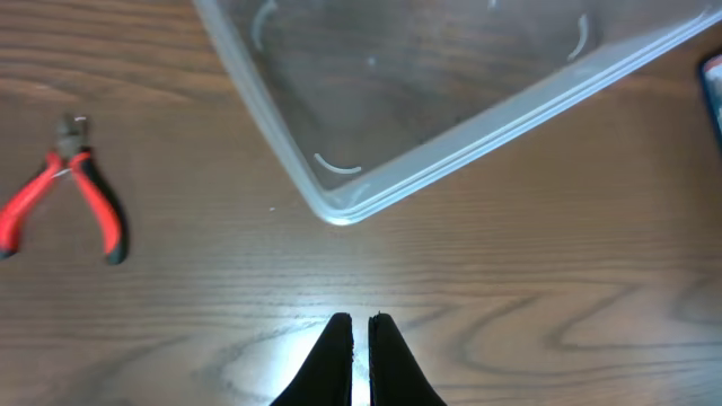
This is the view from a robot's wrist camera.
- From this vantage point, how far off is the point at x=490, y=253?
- about 32.6 centimetres
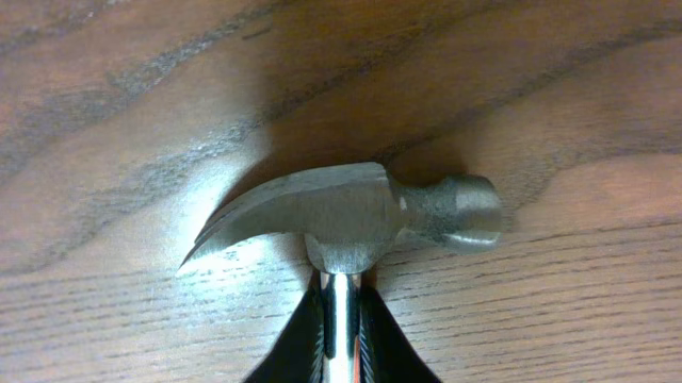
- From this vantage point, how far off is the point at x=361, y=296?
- about 8.8 centimetres
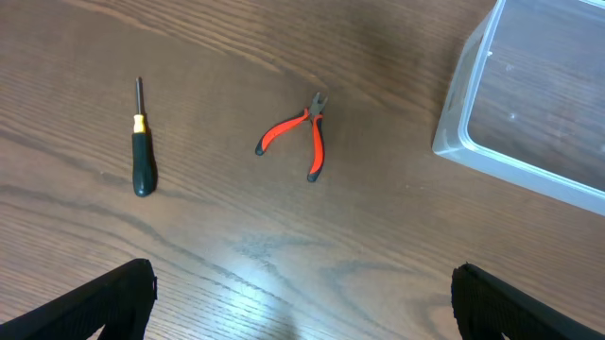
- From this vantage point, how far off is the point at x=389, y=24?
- about 39.8 centimetres
